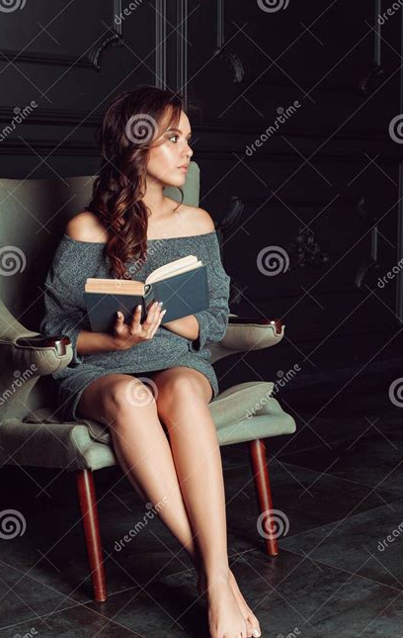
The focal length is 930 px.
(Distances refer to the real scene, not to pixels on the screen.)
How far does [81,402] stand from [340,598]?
0.73m

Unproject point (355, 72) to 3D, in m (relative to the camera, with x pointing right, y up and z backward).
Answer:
(0.70, 1.12, -4.28)

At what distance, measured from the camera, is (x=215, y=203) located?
3.84m

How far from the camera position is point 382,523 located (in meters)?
2.60

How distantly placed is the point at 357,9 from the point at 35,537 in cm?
287

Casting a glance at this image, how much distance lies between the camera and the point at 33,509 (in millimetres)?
2788

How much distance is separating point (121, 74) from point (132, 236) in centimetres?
137

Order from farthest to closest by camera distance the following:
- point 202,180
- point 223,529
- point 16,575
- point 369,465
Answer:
point 202,180 → point 369,465 → point 16,575 → point 223,529

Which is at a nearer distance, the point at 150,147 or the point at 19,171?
the point at 150,147

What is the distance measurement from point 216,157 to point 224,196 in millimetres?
163

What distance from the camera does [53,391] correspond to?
2.44 metres

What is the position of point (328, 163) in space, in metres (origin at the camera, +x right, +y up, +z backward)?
(0.57, 0.70, -4.23)

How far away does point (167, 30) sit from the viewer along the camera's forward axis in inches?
140

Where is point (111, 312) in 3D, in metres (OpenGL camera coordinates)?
(-0.19, 0.01, -2.02)

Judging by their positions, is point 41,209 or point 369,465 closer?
point 41,209

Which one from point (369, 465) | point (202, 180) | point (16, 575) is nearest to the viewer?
point (16, 575)

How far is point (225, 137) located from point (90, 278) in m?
1.91

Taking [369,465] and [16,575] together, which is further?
[369,465]

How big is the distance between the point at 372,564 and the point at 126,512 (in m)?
0.76

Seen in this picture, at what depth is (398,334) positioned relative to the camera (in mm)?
4634

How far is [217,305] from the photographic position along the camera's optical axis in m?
2.34

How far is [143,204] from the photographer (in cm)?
230

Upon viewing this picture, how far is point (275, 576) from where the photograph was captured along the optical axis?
2.23 meters
